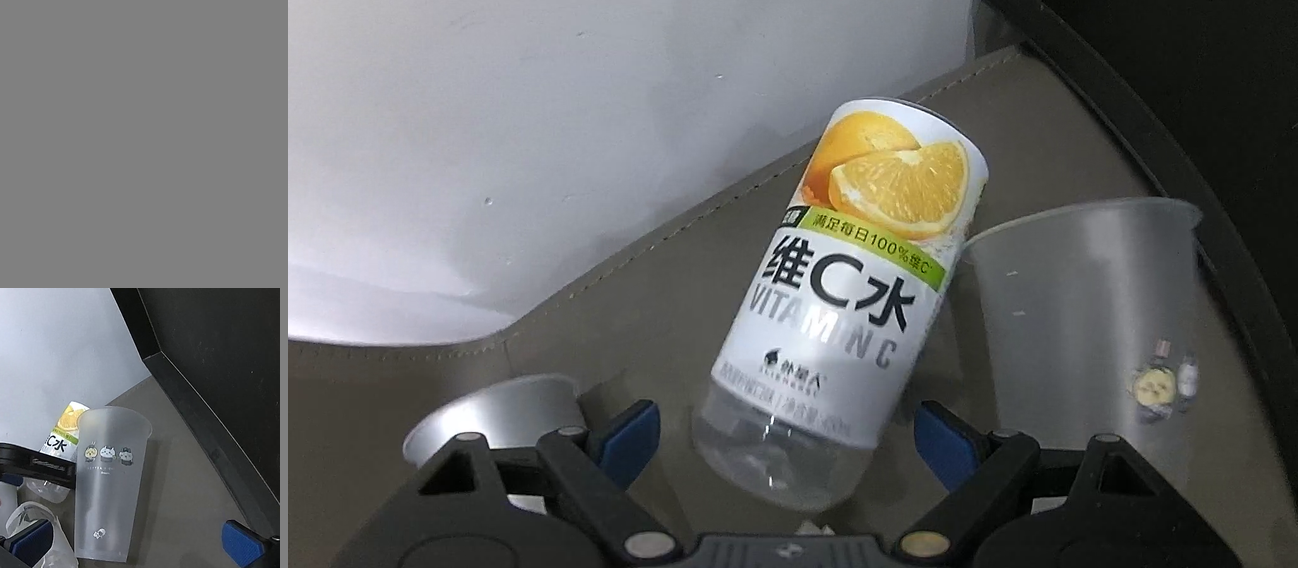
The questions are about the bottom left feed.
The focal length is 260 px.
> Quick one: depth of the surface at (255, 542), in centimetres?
The surface at (255, 542) sits about 9.3 centimetres away.
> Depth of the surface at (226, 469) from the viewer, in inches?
9.2 inches, roughly.
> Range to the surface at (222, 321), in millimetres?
About 164 millimetres.
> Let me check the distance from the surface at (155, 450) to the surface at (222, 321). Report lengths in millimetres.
Roughly 181 millimetres.
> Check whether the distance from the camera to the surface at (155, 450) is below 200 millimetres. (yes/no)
no
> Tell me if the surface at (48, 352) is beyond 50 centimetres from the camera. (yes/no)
no
